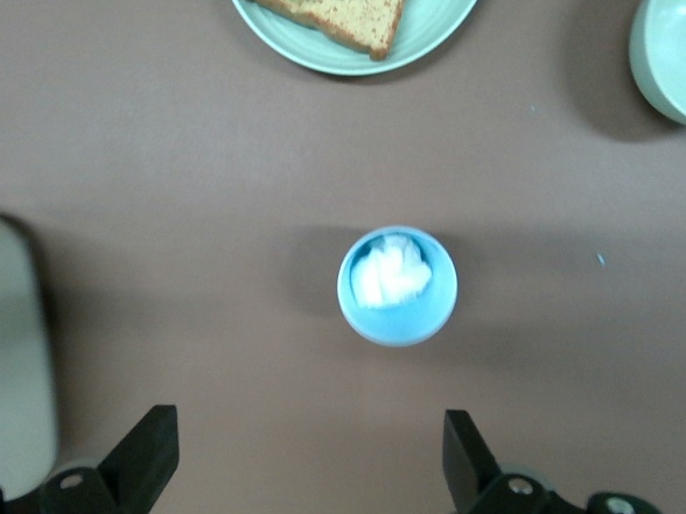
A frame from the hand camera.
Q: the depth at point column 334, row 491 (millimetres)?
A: 407 millimetres
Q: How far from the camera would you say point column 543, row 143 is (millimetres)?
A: 354 millimetres
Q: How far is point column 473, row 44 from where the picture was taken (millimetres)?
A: 346 millimetres
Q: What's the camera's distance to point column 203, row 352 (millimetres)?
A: 393 millimetres
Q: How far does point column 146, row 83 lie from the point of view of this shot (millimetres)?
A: 360 millimetres
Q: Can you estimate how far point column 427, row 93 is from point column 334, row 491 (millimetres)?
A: 353 millimetres
